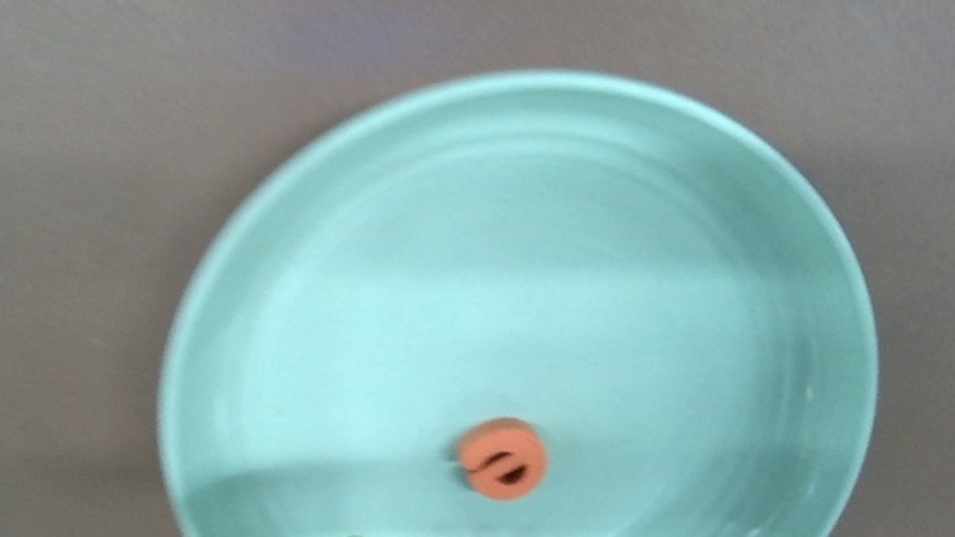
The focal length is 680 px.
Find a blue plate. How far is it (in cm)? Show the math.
Position in the image: (576, 254)
Edge pixels: (182, 307), (873, 417)
Size in pixels = √((873 − 182)² + (417 − 307)²) = 700 px
True size ≈ 19.0 cm
Depth = focal length × true size ÷ size in pixels = 680 × 19.0 ÷ 700 = 18.5 cm
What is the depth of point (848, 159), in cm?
19.1
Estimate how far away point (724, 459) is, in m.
0.216
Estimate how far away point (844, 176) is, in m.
0.193
